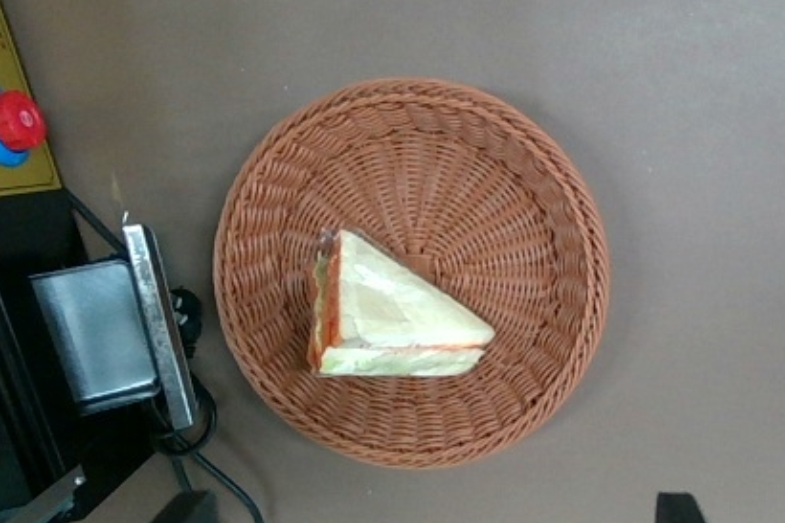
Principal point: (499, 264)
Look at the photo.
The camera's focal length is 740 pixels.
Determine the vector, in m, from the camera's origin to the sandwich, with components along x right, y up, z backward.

(-0.074, -0.035, -0.513)

